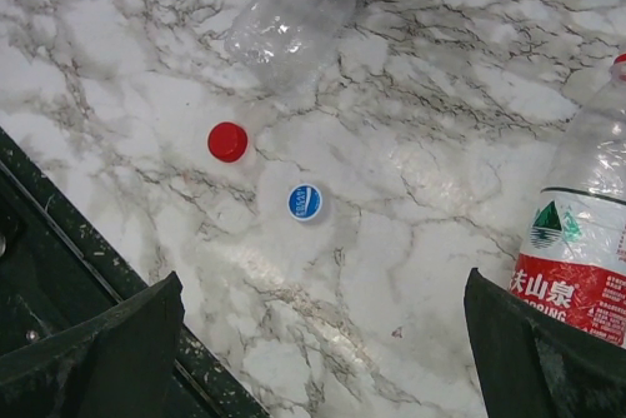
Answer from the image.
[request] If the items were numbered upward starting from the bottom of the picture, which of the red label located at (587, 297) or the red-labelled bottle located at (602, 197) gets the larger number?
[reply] The red-labelled bottle.
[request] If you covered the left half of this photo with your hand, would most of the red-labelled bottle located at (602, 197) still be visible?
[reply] Yes.
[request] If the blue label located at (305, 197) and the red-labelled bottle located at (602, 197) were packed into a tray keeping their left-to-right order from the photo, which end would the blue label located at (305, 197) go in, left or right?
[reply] Left.
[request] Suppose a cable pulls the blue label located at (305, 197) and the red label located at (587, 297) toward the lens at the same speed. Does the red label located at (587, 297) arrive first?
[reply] Yes.
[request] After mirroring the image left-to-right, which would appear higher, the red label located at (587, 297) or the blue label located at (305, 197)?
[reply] The blue label.
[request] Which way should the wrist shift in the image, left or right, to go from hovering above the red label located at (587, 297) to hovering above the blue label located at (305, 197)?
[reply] Left.
